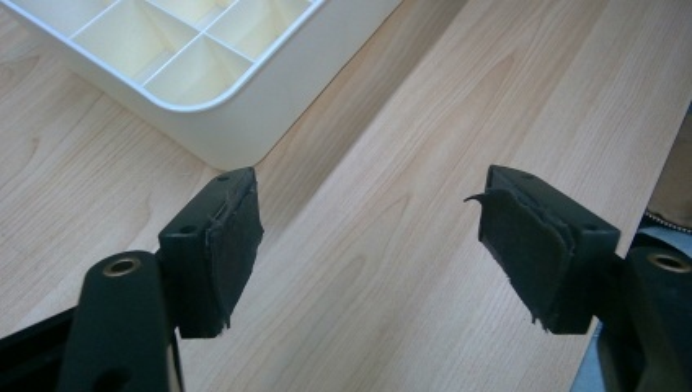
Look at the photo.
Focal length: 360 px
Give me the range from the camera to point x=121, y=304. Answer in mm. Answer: 61 millimeters from the camera.
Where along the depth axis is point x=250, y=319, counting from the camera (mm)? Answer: Maybe 194 millimeters.
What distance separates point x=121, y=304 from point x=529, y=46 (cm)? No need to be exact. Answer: Roughly 31 centimeters.
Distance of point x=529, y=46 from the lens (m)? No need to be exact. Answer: 0.27 meters from the camera.
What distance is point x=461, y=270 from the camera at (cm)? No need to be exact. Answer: 20 centimeters or so.
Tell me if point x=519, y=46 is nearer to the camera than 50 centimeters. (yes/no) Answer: Yes
